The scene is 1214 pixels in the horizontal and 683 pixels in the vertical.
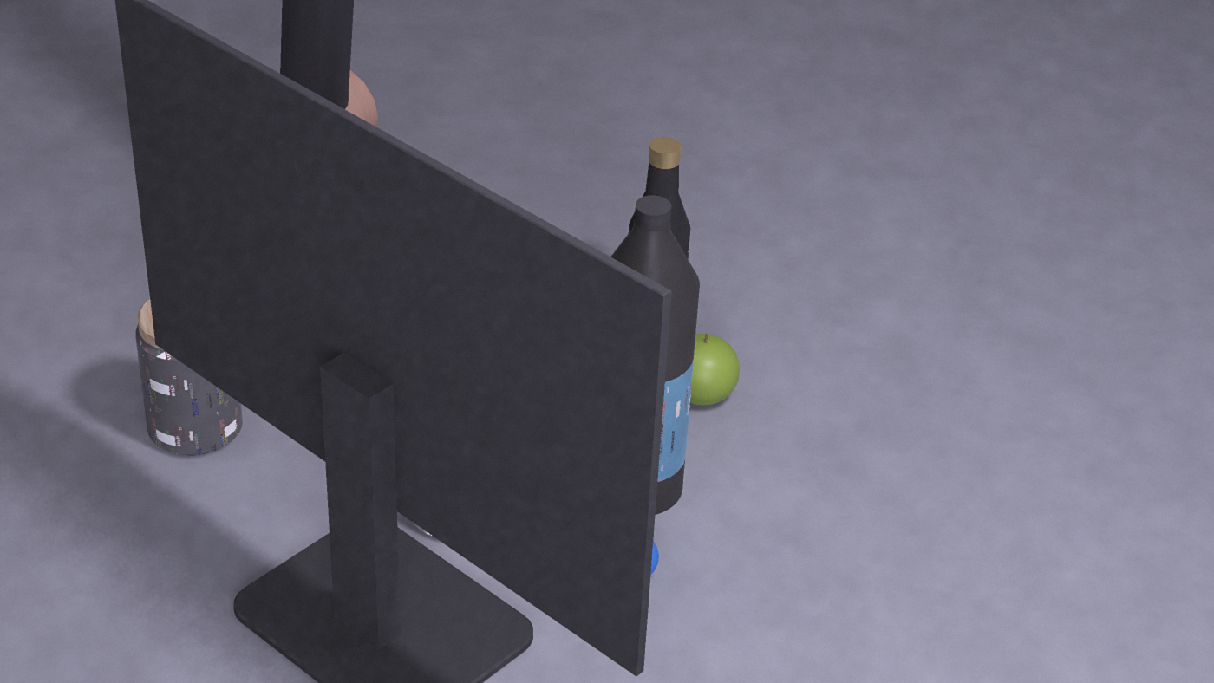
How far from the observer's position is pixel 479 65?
8.210 feet

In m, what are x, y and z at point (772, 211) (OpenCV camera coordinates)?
(0.183, -0.143, 2.274)

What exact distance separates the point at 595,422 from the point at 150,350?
591mm

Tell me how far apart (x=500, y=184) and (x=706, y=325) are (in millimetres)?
333

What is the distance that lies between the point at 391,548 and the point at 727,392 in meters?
0.446

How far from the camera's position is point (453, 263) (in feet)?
4.736

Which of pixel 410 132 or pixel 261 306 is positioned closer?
pixel 261 306

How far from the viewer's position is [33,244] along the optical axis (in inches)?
85.36

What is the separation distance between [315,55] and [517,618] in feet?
1.922

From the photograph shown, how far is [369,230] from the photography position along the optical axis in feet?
4.911

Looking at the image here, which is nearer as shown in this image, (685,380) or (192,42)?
(192,42)

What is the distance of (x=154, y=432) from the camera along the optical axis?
6.247 ft

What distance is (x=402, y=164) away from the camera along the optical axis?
143.2 cm

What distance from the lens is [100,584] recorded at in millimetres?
1774

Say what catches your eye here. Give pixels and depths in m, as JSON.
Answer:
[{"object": "monitor", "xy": [400, 368], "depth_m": 1.550}]

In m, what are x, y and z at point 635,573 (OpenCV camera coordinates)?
(0.020, 0.164, 1.457)

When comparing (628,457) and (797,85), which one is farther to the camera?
(797,85)

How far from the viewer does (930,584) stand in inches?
71.47
